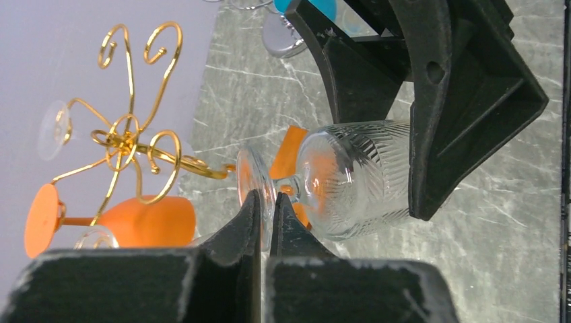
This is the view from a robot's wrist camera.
From the lens, the spot at (157, 20) is about sixty-six centimetres away.
The spot at (483, 223) lies at a distance from the spot at (227, 108) of about fifty-four centimetres.
The spot at (483, 223) has a depth from the camera of thirty-seven centimetres.
Depth-wise, of the spot at (462, 279) and the spot at (431, 140), the nearer is the spot at (431, 140).
The spot at (227, 108) and the spot at (435, 60) differ in depth, and the closer of them is the spot at (435, 60).
